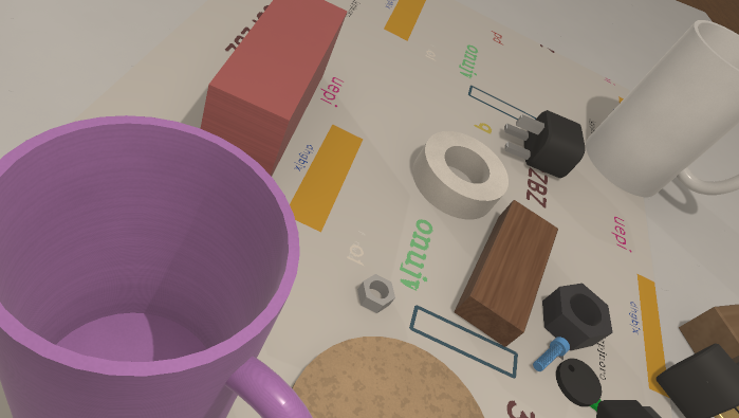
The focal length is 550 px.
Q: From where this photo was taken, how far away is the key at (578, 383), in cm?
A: 29.4 cm.
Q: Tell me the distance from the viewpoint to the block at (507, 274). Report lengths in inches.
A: 11.9 in.
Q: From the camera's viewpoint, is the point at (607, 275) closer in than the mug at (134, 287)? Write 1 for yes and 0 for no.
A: 0
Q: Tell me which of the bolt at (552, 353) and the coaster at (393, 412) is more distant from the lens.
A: The bolt.
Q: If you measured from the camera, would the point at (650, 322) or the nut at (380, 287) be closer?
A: The nut at (380, 287).
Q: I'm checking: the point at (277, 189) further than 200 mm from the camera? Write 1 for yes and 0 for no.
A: 0
